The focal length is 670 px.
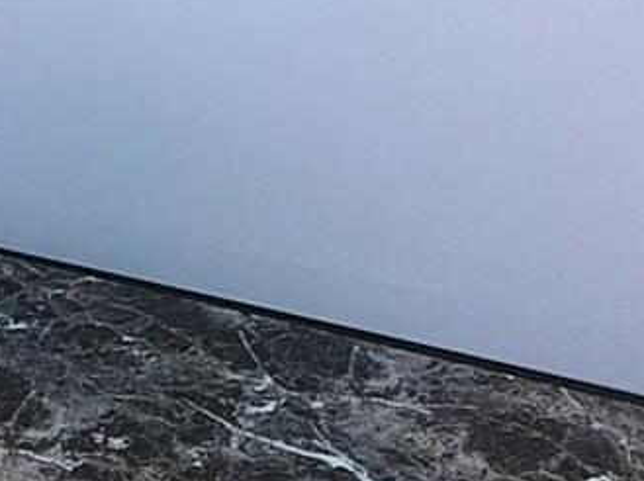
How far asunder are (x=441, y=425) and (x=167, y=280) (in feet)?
0.932

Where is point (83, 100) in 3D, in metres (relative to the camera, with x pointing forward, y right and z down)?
(0.535, -0.198, -0.122)

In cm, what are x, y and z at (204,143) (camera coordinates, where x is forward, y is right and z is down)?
(53.3, -9.3, -7.9)

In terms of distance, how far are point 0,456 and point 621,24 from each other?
51.2 cm

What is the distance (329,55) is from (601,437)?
1.151ft

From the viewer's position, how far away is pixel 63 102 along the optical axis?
1.766ft

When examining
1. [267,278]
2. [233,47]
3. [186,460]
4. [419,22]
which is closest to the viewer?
[186,460]

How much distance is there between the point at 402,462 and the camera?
1.439 feet

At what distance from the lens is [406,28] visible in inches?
18.00

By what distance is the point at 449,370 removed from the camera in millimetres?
526

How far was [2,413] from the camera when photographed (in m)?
0.426

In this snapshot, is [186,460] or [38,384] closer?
[186,460]

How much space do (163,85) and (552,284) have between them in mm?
348

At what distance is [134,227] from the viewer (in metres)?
0.587

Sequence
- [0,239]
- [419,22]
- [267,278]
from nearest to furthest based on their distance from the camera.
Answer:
1. [419,22]
2. [267,278]
3. [0,239]

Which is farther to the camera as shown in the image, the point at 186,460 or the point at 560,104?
the point at 560,104

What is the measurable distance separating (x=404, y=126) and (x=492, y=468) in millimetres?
251

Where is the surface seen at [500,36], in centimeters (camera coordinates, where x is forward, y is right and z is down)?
(44.5, 12.7, -14.1)

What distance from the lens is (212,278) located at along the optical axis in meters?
0.594

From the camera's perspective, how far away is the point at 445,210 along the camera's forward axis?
1.695ft

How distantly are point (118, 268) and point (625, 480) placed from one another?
47.6cm

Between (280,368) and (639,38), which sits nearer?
(639,38)

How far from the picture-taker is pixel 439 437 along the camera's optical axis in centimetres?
46.3
